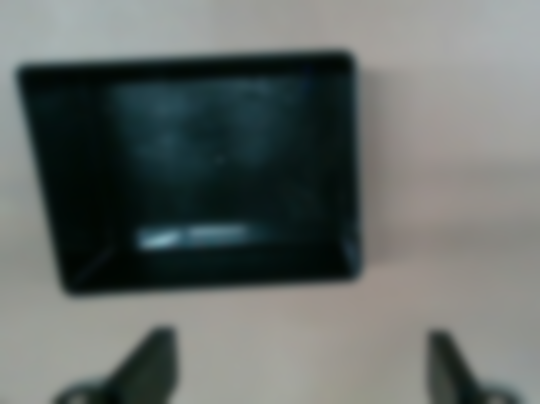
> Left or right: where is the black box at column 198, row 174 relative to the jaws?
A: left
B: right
A
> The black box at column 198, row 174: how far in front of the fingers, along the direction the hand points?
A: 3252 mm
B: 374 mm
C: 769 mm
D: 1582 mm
B
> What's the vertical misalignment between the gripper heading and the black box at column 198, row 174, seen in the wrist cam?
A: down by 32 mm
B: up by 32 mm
B
